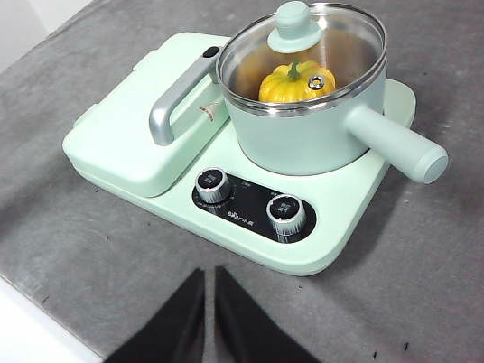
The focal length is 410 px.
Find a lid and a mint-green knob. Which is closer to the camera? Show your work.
Lid: pixel (336, 35), depth ≈ 40.3 cm
Mint-green knob: pixel (295, 33), depth ≈ 35.9 cm
Depths: 35.9 < 40.3
Closer: mint-green knob
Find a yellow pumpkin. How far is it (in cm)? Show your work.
Pixel: (285, 85)
Endpoints: (261, 83), (334, 79)
Size in the image = √((334 − 261)² + (83 − 79)²) = 73 px
True size ≈ 7.6 cm
Depth = focal length × true size ÷ size in the image = 410 × 7.6 ÷ 73 = 42.7 cm
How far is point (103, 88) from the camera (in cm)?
72.1
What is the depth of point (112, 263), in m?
0.470
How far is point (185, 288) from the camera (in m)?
0.105
